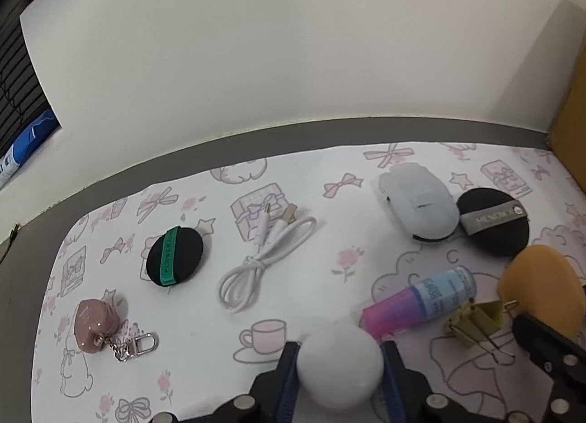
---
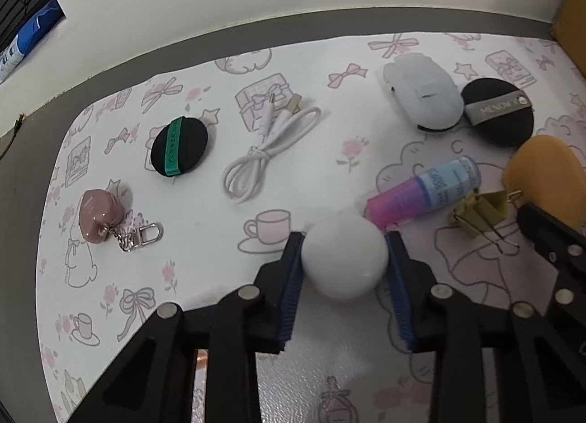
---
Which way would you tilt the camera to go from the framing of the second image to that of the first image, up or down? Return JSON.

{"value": "up"}

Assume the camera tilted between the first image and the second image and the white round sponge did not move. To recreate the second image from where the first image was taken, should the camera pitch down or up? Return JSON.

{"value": "down"}

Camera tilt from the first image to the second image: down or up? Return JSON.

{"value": "down"}

